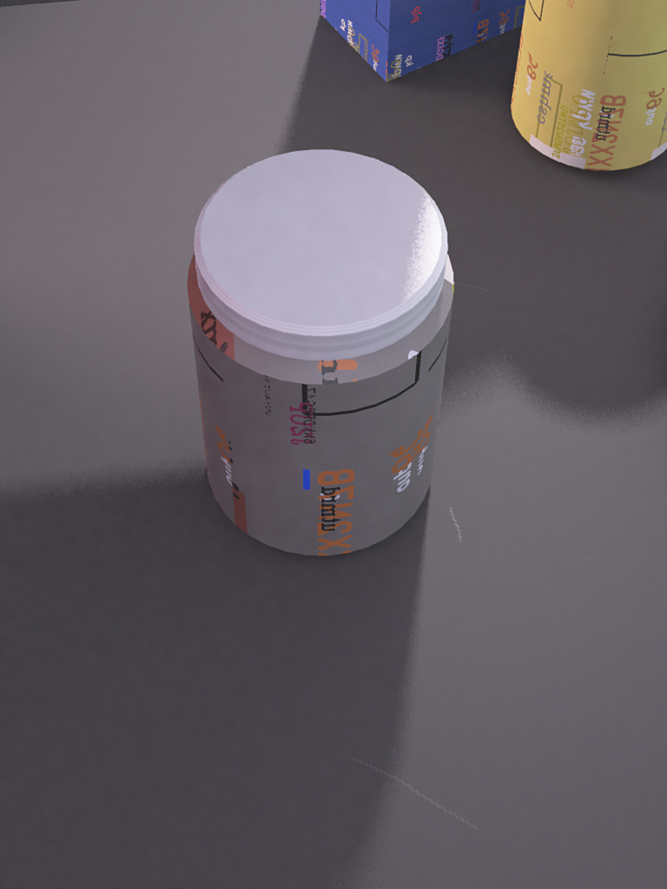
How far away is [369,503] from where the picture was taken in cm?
47.2

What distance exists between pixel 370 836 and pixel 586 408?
185 millimetres

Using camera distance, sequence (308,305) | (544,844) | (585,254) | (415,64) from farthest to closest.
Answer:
(415,64) > (585,254) > (544,844) > (308,305)

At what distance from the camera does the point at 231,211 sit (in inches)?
16.79

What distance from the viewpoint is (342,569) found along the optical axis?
497 mm

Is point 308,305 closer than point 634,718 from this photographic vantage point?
Yes

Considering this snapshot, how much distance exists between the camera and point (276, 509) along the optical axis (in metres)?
0.474

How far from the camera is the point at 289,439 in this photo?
1.439 feet

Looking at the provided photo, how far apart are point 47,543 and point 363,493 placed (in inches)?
4.61

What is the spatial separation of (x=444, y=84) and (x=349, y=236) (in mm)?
247

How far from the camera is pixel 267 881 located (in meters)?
0.434

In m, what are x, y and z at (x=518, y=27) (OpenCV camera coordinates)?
(0.086, -0.194, 0.666)

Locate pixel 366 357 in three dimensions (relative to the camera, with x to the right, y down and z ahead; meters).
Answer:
(0.009, -0.025, 0.415)

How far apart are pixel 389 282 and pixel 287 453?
67 mm

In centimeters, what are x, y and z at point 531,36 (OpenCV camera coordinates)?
(8.0, -16.5, 57.7)

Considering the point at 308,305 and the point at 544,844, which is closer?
the point at 308,305

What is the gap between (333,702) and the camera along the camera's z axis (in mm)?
468

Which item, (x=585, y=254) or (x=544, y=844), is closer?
(x=544, y=844)

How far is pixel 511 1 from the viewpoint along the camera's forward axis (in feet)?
2.129

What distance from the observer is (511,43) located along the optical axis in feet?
2.161

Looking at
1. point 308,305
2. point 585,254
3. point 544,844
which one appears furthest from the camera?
point 585,254

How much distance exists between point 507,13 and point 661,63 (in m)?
0.115

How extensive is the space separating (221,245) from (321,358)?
45mm
